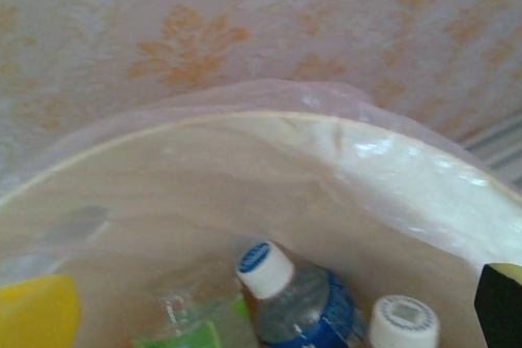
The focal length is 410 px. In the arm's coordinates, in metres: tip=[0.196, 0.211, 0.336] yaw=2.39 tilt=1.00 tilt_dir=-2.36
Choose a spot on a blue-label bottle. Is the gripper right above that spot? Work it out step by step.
Blue-label bottle: at (301, 315)
Where the gripper would land: (266, 347)
Error right in the picture ≈ 0.020 m
Error up in the picture ≈ 0.016 m
Picture right, in the arm's axes = (cos(yaw), sin(yaw)) = (cos(2.39), sin(2.39)) = (-0.731, 0.683)
Picture up, in the arm's axes = (-sin(yaw), cos(yaw)) = (-0.683, -0.731)
Move = error right * picture right + error up * picture up = 0.020 * (-0.731, 0.683) + 0.016 * (-0.683, -0.731) = (-0.026, 0.002) m
Target = tip + move = (0.196, 0.211) + (-0.026, 0.002) = (0.170, 0.213) m
Distance to move = sqrt((-0.026)^2 + 0.002^2) = 0.026 m
Lined up (within 0.02 m)? 0.026 >= 0.02, so no
